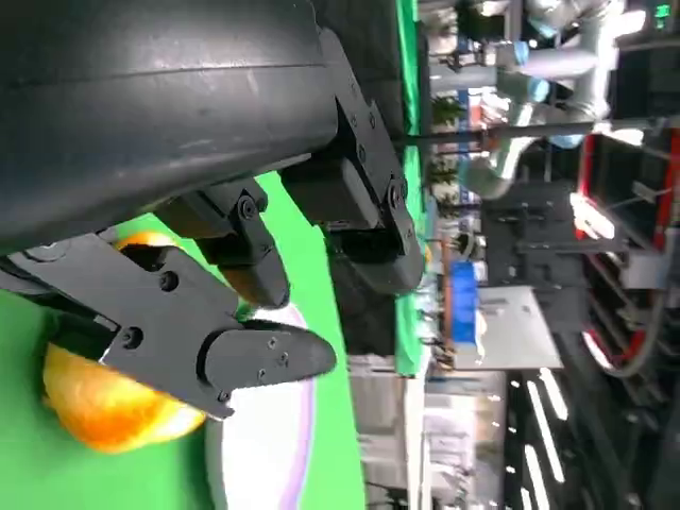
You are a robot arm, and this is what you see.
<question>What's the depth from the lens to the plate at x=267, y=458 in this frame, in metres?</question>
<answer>Looking through the camera, the plate at x=267, y=458 is about 0.4 meters away.</answer>
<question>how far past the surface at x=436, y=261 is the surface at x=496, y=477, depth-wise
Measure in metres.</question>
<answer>Seen from the camera, the surface at x=496, y=477 lies further off than the surface at x=436, y=261 by about 4.3 meters.</answer>
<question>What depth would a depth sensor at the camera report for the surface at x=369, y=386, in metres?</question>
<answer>From where the picture was taken, the surface at x=369, y=386 is about 1.4 meters away.</answer>
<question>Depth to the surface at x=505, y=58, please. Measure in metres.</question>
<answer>The range from the camera to the surface at x=505, y=58 is 1.4 meters.</answer>
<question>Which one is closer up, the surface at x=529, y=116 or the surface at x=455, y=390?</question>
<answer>Of the surface at x=529, y=116 and the surface at x=455, y=390, the one in front from the camera's view is the surface at x=529, y=116.</answer>
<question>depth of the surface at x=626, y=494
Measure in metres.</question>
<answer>In camera coordinates, the surface at x=626, y=494 has a depth of 4.2 meters.</answer>
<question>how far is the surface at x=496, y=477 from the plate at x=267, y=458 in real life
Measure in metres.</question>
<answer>The Euclidean distance from the plate at x=267, y=458 to the surface at x=496, y=477 measures 6.5 meters.</answer>
